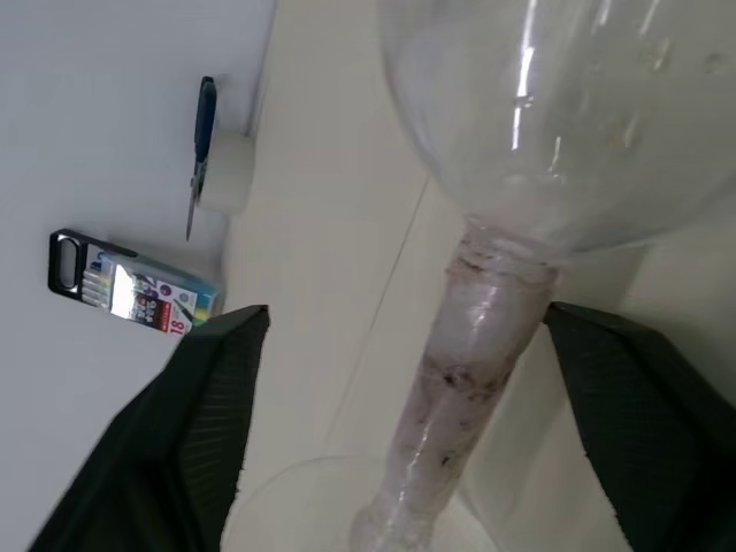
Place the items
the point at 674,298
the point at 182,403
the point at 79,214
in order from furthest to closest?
1. the point at 79,214
2. the point at 674,298
3. the point at 182,403

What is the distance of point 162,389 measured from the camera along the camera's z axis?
0.208 feet

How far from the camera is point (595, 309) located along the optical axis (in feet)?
0.303

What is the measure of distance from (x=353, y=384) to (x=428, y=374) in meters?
0.128

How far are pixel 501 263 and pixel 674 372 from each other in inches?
1.25

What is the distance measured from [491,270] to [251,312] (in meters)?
0.048

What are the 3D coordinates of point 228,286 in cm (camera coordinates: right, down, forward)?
(-14.2, 1.1, 48.4)

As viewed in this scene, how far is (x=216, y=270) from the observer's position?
54.0 centimetres

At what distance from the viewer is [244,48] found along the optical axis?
445 mm

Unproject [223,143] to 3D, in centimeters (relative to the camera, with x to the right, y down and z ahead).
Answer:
(-13.1, -12.7, 42.8)

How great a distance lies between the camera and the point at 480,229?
0.088 meters

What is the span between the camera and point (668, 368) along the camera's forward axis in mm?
67

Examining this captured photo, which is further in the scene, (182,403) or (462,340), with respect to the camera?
(462,340)

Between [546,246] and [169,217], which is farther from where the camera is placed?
[169,217]

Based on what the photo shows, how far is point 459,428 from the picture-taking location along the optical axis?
0.098 m

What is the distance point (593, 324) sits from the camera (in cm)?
7.8

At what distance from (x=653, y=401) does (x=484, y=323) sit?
31 millimetres

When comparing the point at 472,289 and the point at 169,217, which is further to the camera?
the point at 169,217

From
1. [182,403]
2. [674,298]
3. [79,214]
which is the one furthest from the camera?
[79,214]

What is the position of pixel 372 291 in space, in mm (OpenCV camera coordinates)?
(5, 7, 212)

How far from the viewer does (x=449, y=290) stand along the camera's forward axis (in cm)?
9.3

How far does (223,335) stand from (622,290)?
78 mm
